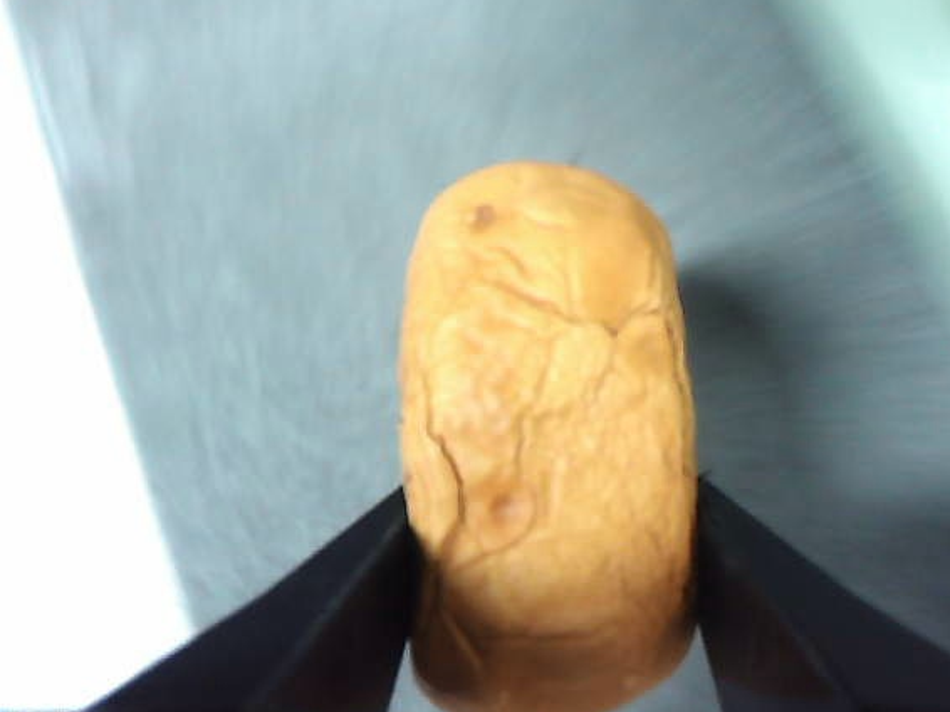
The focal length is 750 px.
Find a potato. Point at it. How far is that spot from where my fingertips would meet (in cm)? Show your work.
Where the fingertips would meet: at (556, 506), depth ≈ 12.3 cm
Potato: at (546, 432), depth ≈ 10.4 cm
Ahead = object depth - fingertip depth = 10.4 - 12.3 = -1.9 cm
Right of the fingertips ≈ -0.2 cm
Down from the fingertips ≈ -1.5 cm
Distance = √(ahead² + right² + down²) = √((-1.9)² + (-0.2)² + (-1.5)²) = 2.4 cm
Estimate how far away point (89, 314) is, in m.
0.225
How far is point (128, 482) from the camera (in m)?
0.214
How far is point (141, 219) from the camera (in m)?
0.229
